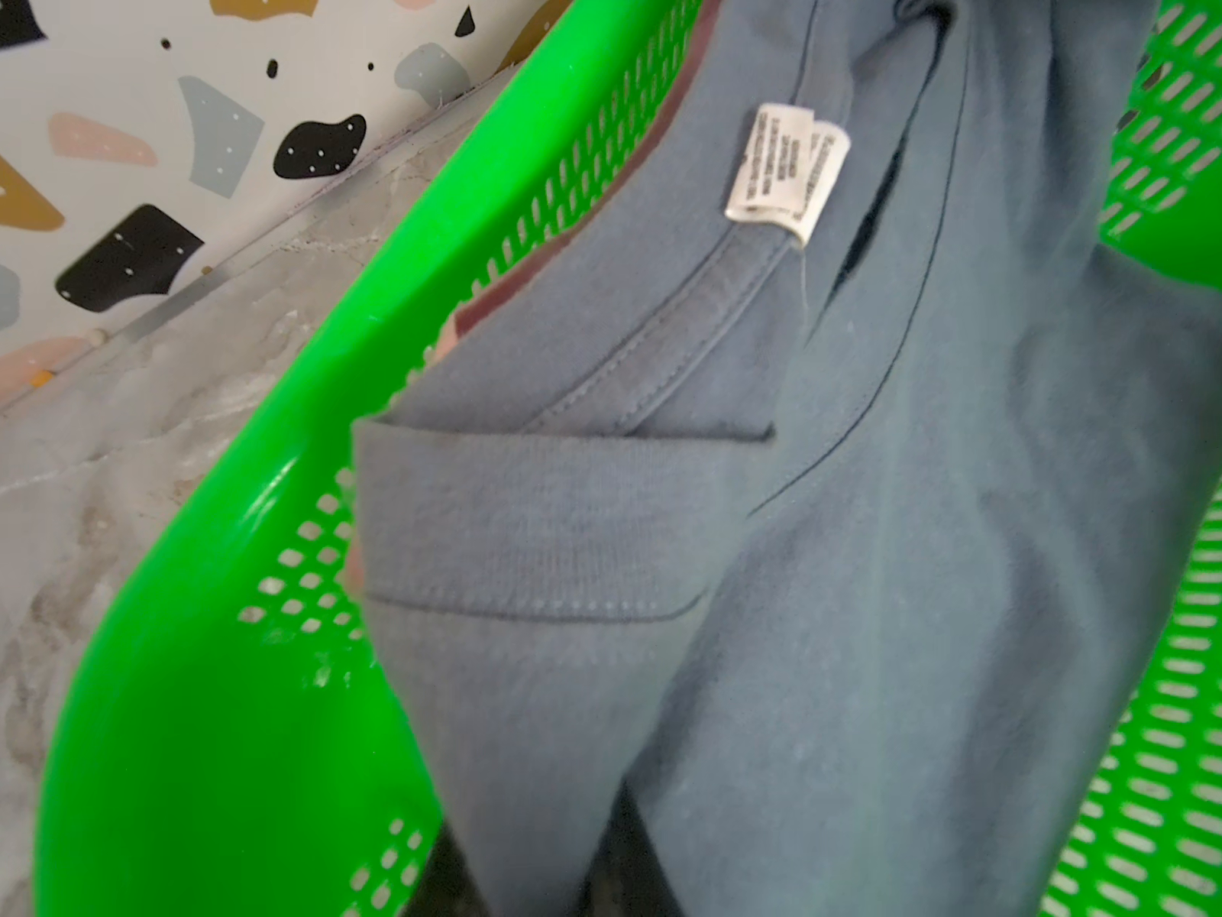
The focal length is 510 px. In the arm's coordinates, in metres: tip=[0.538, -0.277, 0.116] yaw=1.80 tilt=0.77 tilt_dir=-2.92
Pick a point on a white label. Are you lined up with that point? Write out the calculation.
White label: pixel (787, 170)
Where the gripper would land if it went straight down: (551, 761)
Error right in the image ≈ 0.048 m
Error up in the image ≈ 0.105 m
Image right, in the arm's axes = (cos(yaw), sin(yaw)) = (cos(1.80), sin(1.80)) = (-0.227, 0.974)
Image up, in the arm's axes = (-sin(yaw), cos(yaw)) = (-0.974, -0.227)
Move = error right × image right + error up × image up = 0.048 × (-0.227, 0.974) + 0.105 × (-0.974, -0.227) = (-0.113, 0.023) m
New position = tip + move = (0.538, -0.277) + (-0.113, 0.023) = (0.425, -0.254) m
Distance to move = √((-0.113)² + 0.023²) = 0.115 m
Lined up (within 0.02 m)? 0.115 ≥ 0.02, so no
